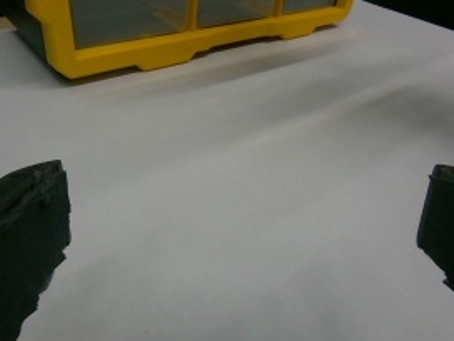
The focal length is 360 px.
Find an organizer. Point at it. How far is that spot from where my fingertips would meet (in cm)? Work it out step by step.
Where the fingertips would meet: at (240, 187), depth ≈ 11.4 cm
Organizer: at (105, 17), depth ≈ 28.8 cm
Ahead = object depth - fingertip depth = 28.8 - 11.4 = 17.4 cm
Right of the fingertips ≈ -9.3 cm
Down from the fingertips ≈ -12.4 cm
Straight-line distance = √(ahead² + right² + down²) = √(17.4² + (-9.3)² + (-12.4)²) = 23.3 cm
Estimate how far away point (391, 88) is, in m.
0.356
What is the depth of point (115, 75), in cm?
31.1
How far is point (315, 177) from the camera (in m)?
0.237
